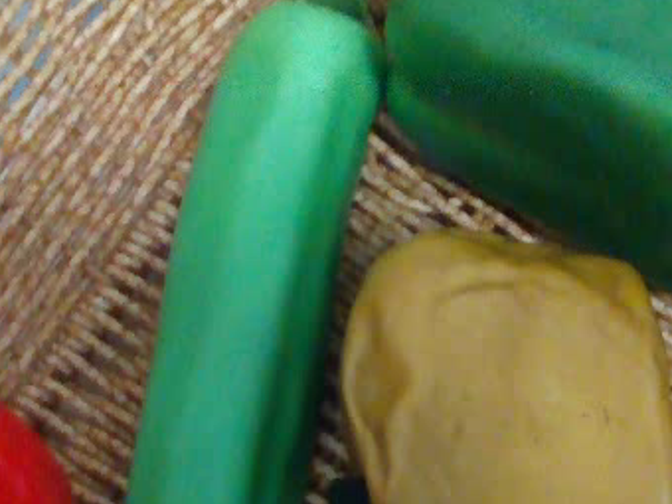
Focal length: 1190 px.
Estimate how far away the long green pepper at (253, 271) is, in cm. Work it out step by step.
Physical size ≈ 3.1 cm
Edges: (172, 256), (333, 287)
Size in pixels = √((333 - 172)² + (287 - 256)²) = 164 px
Depth = focal length · physical size / size in pixels = 1190 · 3.1 / 164 = 22.5 cm
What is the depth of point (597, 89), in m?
0.190
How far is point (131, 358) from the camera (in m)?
0.239
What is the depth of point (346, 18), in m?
0.224
